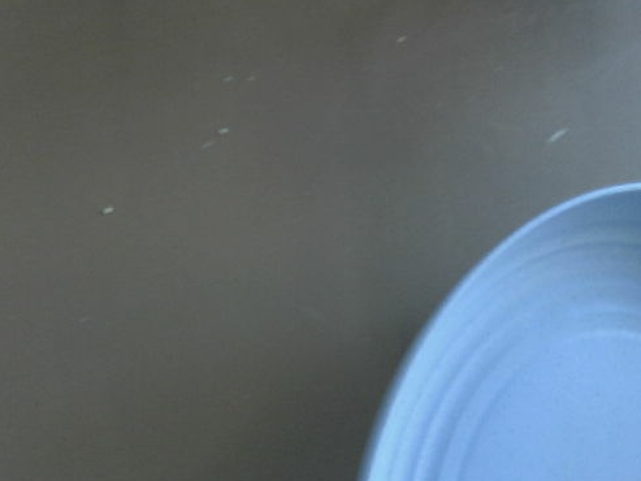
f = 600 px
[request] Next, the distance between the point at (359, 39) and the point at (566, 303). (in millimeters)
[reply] 121
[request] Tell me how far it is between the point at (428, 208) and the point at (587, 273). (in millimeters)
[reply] 60
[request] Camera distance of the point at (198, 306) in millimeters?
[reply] 210
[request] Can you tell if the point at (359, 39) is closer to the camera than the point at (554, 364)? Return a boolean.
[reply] False
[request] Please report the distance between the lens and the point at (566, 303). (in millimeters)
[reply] 199
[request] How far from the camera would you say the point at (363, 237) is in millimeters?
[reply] 224
